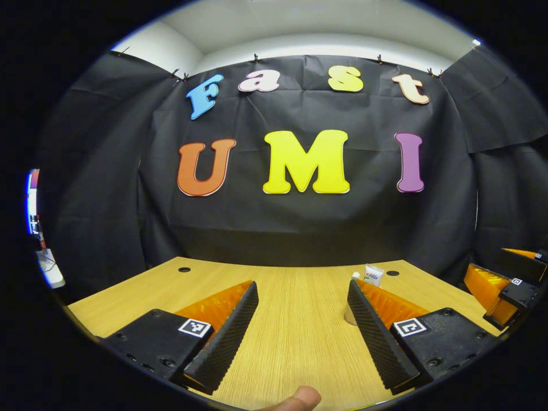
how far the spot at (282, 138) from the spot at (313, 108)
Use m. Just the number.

0.166

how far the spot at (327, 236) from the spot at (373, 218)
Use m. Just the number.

0.171

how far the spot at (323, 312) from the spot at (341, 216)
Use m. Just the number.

0.347

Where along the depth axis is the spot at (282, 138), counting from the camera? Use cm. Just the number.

56.6

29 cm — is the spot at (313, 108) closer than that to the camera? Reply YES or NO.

NO

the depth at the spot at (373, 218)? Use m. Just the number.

0.543

